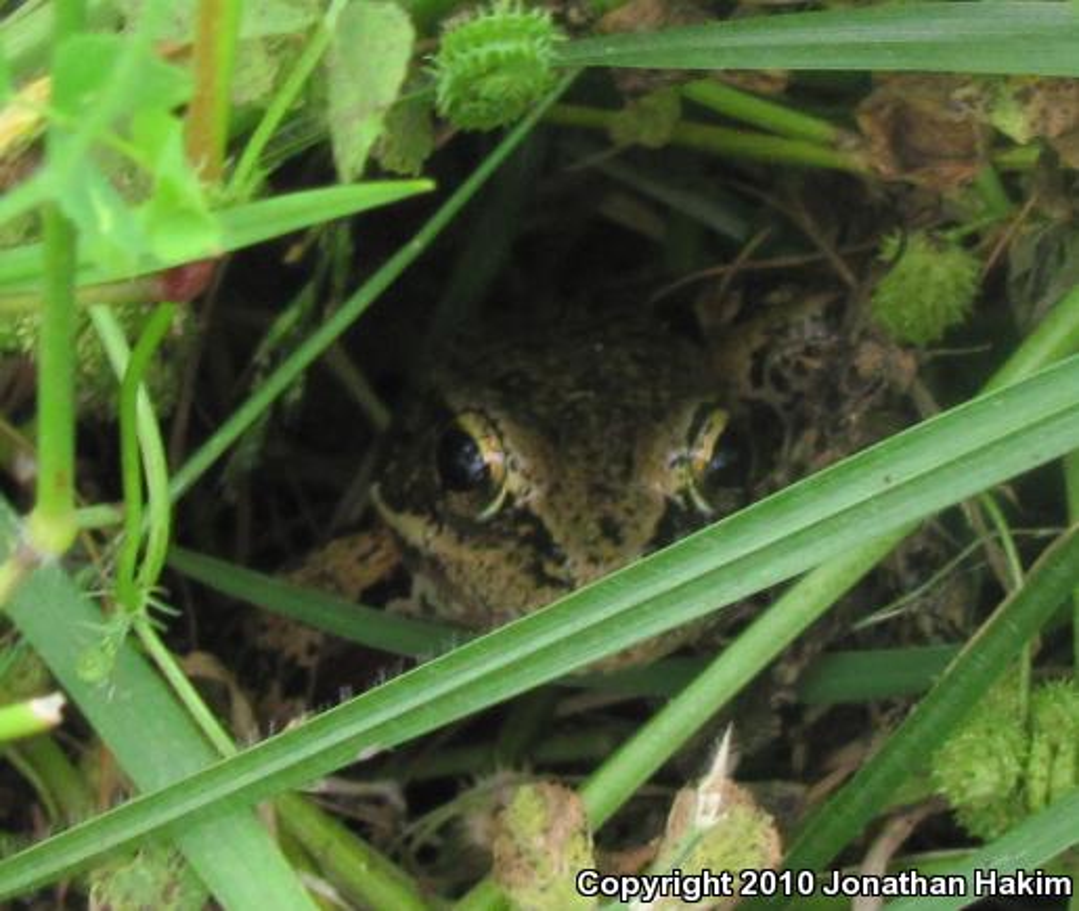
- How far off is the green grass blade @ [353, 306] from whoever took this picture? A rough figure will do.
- 0.15 metres
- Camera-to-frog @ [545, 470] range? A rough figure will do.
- 0.17 metres
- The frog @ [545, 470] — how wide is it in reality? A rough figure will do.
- 0.03 metres
